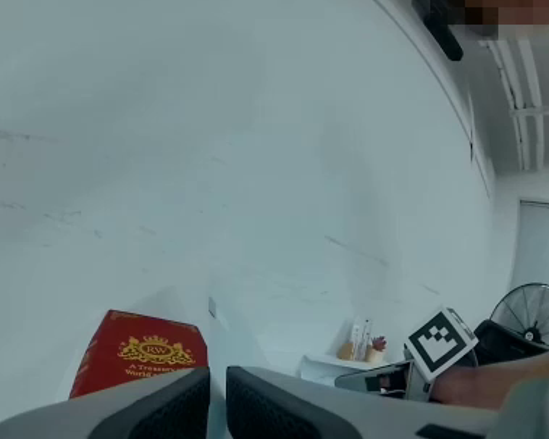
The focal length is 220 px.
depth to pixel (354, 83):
628 millimetres
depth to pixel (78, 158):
265 millimetres
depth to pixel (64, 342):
228 millimetres
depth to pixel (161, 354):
234 millimetres
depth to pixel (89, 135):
274 millimetres
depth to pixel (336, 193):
572 millimetres
